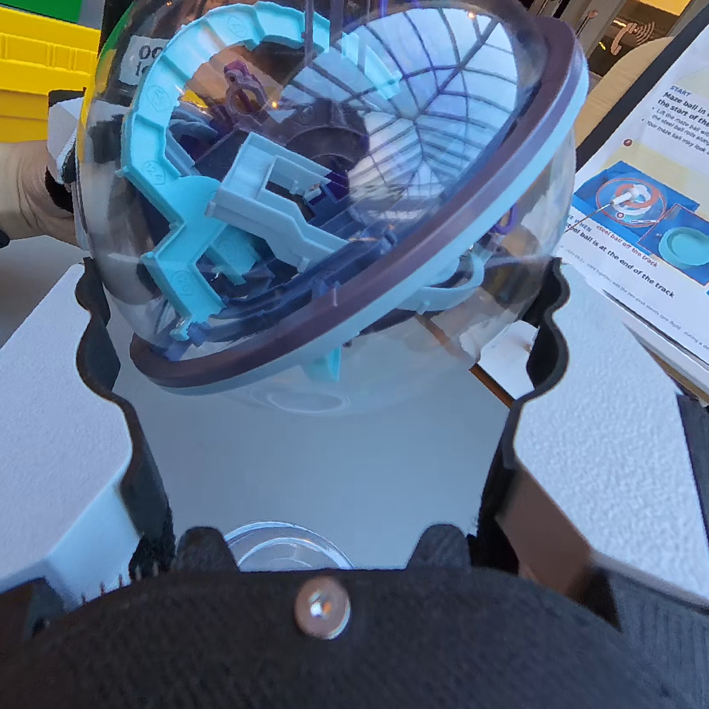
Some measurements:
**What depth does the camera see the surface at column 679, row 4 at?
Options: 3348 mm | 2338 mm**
3348 mm

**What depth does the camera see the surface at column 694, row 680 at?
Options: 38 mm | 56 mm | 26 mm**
56 mm

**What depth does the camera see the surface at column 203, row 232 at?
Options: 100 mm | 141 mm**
100 mm

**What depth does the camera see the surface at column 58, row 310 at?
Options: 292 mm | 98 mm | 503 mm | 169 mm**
98 mm

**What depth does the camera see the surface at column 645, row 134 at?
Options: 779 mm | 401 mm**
401 mm

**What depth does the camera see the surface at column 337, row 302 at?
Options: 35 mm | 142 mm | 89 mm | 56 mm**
89 mm

